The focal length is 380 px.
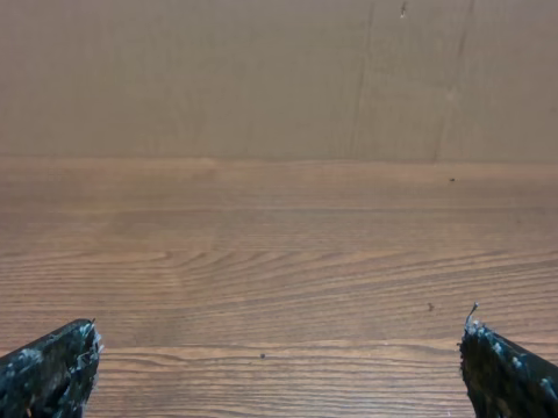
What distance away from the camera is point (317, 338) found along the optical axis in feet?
1.002

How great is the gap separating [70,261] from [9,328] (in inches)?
3.43

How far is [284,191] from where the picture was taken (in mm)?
522

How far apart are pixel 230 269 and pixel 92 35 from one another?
392mm

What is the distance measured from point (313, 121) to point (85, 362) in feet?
1.788

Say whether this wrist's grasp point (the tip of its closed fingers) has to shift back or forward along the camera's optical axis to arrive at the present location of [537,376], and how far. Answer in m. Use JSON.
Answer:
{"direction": "back", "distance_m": 0.027}

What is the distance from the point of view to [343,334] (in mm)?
308

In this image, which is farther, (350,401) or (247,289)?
(247,289)

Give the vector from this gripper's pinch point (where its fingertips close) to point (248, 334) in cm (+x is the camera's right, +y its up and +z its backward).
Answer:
(-2.6, -6.8, -21.1)

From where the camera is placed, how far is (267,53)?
0.545 metres

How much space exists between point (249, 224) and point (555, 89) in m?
0.540

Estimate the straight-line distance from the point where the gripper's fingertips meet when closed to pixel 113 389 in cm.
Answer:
22.3

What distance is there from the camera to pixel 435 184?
1.830ft

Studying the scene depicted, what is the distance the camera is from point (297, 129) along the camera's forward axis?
1.972ft

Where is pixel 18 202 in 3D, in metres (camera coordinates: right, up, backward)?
(-0.328, 0.008, -0.477)

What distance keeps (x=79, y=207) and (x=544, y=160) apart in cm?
74.2

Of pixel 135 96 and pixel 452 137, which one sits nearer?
pixel 135 96

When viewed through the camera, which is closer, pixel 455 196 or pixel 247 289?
pixel 247 289

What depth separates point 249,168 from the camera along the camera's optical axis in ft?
1.914

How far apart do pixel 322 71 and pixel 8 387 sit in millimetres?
559

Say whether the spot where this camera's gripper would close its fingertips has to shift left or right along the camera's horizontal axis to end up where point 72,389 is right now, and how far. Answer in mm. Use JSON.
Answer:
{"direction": "left", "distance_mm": 48}

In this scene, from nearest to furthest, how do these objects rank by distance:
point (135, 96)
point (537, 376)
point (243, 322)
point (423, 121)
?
point (537, 376)
point (243, 322)
point (135, 96)
point (423, 121)

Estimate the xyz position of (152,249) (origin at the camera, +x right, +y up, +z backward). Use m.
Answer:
(-0.133, -0.042, -0.402)

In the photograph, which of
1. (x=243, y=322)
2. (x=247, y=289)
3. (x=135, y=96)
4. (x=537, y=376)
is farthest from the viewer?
(x=135, y=96)

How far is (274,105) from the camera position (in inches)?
22.86

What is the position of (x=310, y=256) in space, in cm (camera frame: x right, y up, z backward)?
(3.4, -5.0, -39.8)

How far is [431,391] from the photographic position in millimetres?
266
